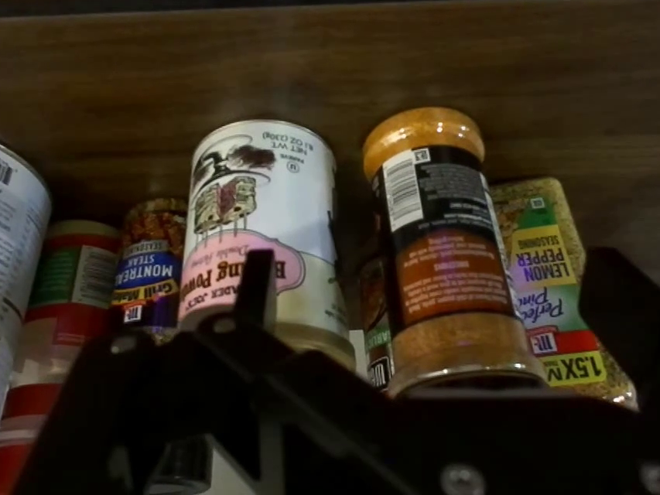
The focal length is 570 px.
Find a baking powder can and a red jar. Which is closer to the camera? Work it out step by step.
Baking powder can: pixel (265, 217), depth ≈ 21.4 cm
Red jar: pixel (75, 287), depth ≈ 27.0 cm
Comparison: 21.4 < 27.0
Answer: baking powder can
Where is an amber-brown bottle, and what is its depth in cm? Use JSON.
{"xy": [446, 247], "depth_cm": 20.4}
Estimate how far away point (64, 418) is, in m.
0.09
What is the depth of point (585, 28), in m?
0.21
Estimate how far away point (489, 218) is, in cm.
21.6
